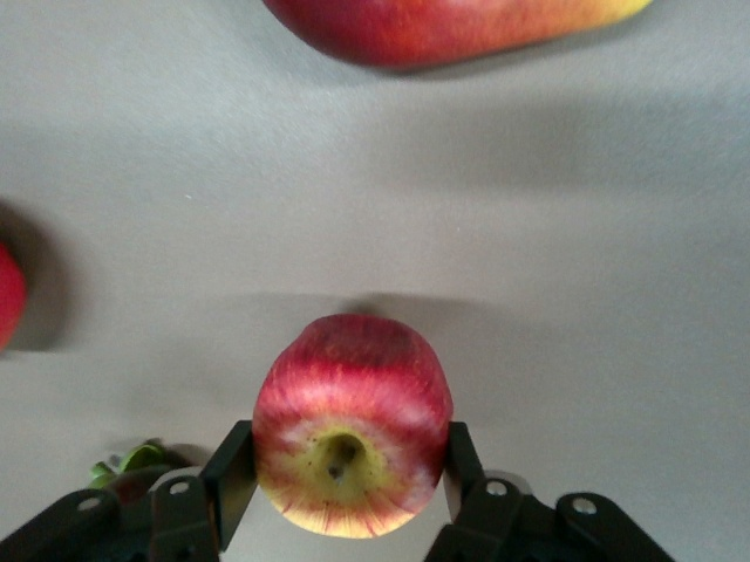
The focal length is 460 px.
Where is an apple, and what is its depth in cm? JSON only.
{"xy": [353, 415], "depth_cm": 13.5}
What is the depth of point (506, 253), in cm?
19.1
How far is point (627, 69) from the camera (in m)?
0.163
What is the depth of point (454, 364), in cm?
21.0
